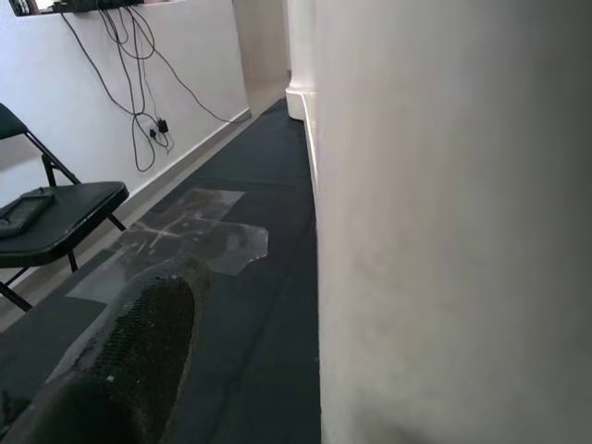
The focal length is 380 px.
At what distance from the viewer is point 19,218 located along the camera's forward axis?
1.021 m

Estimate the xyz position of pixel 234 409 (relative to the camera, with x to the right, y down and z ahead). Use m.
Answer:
(-0.033, 0.098, 0.198)

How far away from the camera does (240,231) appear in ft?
1.160

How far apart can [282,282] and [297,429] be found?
11.5 cm

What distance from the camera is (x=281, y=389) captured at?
207 mm

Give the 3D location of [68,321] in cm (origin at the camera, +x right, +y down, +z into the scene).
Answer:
(-16.4, 7.1, 27.2)

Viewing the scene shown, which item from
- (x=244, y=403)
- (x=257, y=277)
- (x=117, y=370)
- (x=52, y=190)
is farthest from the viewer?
(x=52, y=190)

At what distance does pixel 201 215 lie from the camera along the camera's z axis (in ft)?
1.257

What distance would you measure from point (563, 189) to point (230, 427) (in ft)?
0.589

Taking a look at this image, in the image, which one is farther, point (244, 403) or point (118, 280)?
point (118, 280)

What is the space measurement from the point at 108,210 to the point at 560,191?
4.006ft

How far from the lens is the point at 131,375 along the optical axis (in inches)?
2.52

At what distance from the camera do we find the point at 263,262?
1.015 ft

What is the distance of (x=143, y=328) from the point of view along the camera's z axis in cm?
7.1

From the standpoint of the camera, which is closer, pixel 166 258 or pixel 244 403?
pixel 244 403

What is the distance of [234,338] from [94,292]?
0.135 meters

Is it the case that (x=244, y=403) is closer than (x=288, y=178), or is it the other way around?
(x=244, y=403)

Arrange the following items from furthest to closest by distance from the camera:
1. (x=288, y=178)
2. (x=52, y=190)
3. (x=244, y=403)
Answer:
(x=52, y=190)
(x=288, y=178)
(x=244, y=403)

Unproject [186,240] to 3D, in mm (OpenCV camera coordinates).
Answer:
(-102, 17, 349)

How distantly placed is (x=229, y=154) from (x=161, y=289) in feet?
1.512

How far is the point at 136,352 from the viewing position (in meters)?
0.067

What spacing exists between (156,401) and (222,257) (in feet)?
0.846

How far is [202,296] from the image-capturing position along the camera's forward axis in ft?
0.300
